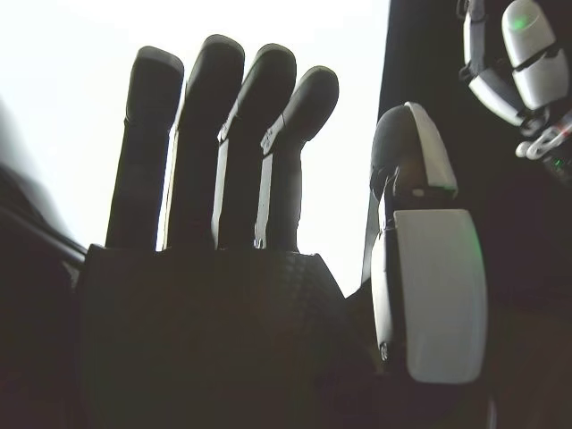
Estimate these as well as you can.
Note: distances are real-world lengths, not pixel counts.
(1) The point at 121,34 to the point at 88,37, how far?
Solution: About 3.3 cm
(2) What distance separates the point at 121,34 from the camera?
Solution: About 29.4 cm
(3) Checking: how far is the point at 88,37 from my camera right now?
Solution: About 28.2 cm
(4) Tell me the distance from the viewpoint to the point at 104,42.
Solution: About 29.0 cm
